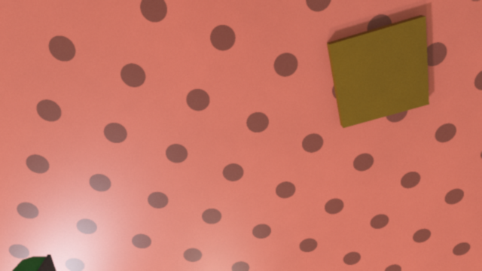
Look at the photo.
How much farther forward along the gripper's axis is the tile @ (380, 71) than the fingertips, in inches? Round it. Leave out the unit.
4
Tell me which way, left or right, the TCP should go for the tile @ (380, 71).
right
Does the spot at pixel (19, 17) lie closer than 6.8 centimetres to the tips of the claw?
no
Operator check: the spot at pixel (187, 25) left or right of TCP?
left
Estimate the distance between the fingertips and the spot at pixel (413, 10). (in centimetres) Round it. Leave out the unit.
15
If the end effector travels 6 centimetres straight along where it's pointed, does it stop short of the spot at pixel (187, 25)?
yes
